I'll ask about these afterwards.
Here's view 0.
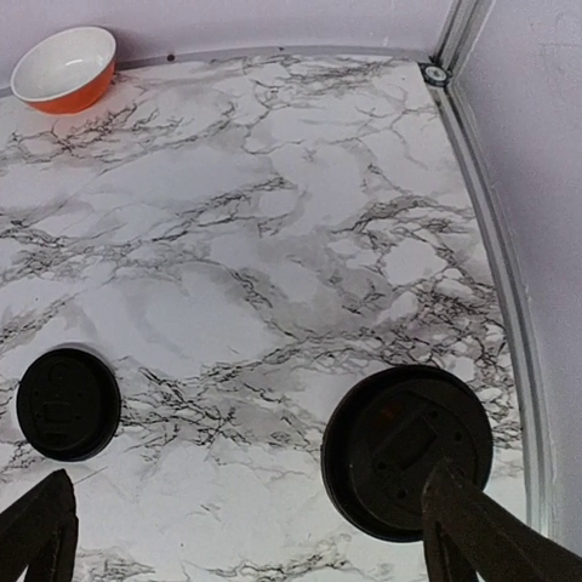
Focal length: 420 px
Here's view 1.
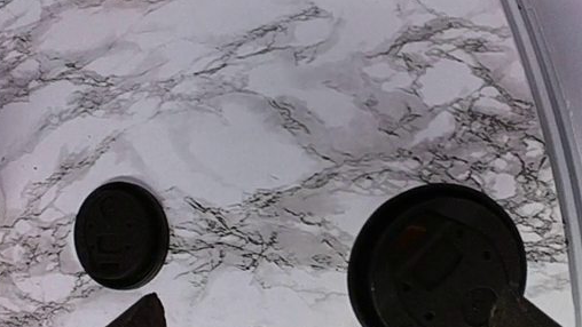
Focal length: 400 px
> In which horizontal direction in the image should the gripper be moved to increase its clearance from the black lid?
left
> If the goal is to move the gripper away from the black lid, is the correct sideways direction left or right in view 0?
right
